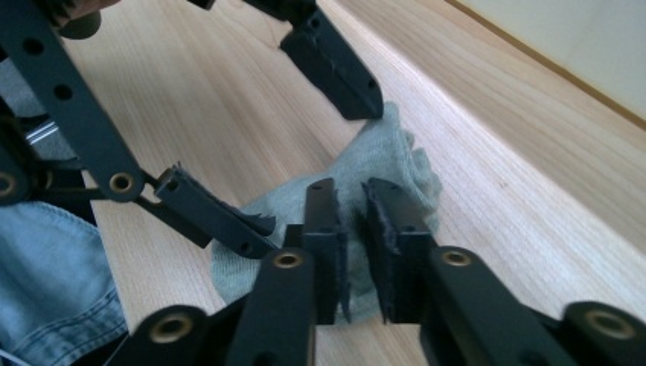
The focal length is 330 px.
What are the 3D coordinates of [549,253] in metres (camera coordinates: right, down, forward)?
(0.083, 0.026, 0.121)

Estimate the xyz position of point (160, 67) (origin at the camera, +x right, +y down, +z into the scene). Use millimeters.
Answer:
(-99, -70, 202)

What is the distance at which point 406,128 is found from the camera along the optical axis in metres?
0.153

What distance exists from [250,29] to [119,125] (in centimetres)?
9.5

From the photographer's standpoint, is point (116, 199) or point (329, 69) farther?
point (329, 69)

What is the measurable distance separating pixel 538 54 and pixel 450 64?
0.039 metres

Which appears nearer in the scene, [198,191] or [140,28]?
[198,191]

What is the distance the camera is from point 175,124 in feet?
0.590

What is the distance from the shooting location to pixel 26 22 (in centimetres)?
7.1

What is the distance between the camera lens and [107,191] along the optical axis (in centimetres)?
8.1

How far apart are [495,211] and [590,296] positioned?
0.132 ft

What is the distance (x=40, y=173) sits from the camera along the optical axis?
0.260 feet

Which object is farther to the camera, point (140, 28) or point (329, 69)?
point (140, 28)

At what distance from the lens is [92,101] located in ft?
0.255

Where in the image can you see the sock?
(366, 176)

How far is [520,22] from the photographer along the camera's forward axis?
0.150 metres

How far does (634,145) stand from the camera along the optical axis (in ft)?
0.433

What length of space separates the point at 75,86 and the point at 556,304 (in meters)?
0.157
